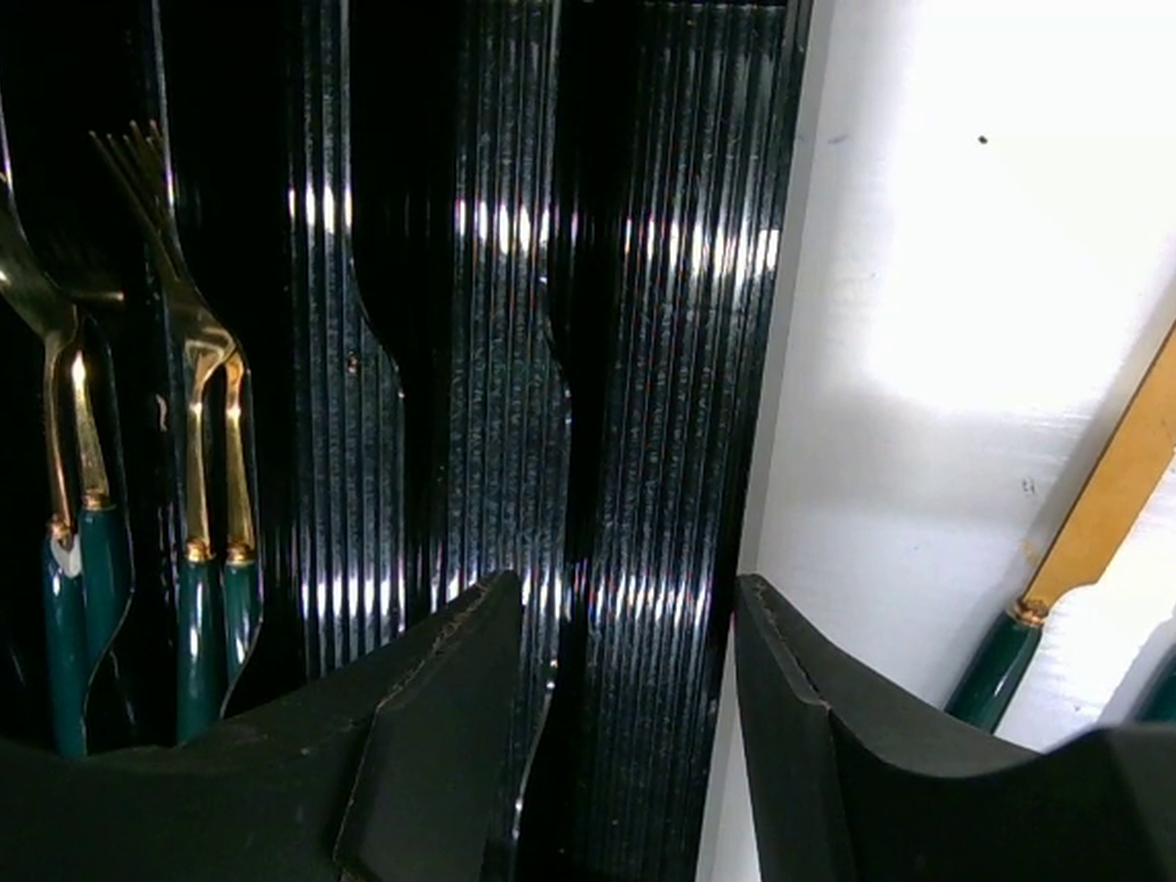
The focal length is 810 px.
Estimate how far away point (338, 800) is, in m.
0.07
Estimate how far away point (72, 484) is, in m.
0.23
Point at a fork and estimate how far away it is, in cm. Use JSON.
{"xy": [132, 155], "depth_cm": 19.0}
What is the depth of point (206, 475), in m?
0.22
